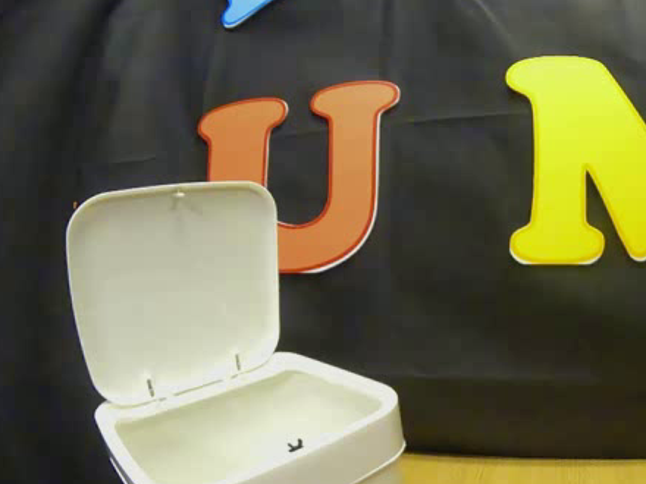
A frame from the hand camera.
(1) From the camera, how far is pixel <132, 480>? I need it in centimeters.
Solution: 22.1 cm
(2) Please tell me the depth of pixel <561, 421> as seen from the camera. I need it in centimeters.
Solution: 51.9 cm
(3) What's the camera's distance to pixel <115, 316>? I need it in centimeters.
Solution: 35.4 cm
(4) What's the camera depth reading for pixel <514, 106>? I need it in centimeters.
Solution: 51.4 cm
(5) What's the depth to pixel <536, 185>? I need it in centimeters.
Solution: 49.8 cm
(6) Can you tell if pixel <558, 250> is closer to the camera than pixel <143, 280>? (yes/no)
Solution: no
